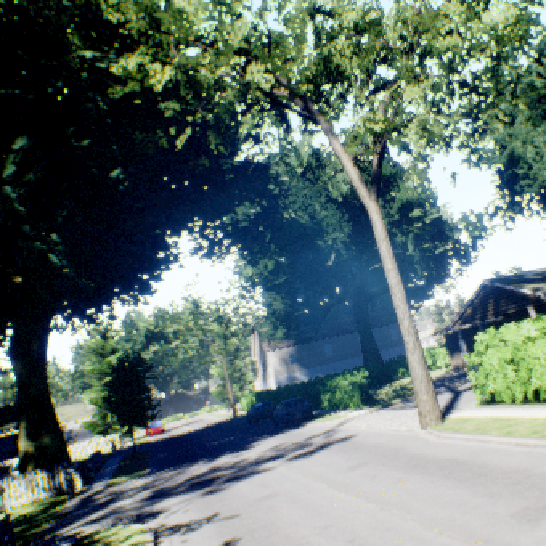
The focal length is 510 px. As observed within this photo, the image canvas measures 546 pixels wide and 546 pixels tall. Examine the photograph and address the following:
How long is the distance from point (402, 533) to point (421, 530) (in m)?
0.35

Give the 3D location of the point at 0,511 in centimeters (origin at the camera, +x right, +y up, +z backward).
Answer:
(-1364, -1236, -2953)

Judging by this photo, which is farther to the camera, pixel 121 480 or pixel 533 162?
pixel 533 162

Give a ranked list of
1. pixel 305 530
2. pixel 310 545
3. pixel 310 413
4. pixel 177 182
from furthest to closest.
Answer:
pixel 177 182
pixel 310 413
pixel 305 530
pixel 310 545

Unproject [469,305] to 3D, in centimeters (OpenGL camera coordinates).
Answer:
(1270, -212, -3126)

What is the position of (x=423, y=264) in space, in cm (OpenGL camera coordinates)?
(1572, 92, -5132)

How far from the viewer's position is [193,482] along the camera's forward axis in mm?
20917

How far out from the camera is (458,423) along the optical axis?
1701 centimetres

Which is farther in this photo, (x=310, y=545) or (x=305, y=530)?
(x=305, y=530)

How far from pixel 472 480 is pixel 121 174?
22253mm

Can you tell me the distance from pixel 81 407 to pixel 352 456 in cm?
6627

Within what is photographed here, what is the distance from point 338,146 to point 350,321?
51.5 m

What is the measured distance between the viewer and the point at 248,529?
11863mm

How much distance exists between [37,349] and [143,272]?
8.36 metres

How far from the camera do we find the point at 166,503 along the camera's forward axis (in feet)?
59.0

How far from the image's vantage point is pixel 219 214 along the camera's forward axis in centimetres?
4104

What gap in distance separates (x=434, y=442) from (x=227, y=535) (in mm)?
7108

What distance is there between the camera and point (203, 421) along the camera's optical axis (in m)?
75.3

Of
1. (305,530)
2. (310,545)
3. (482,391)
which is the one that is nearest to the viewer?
(310,545)

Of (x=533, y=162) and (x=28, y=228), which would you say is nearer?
(x=28, y=228)

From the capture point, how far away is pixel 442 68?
1759 centimetres

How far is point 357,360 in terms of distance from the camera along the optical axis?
68312mm

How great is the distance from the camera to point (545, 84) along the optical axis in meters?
35.2
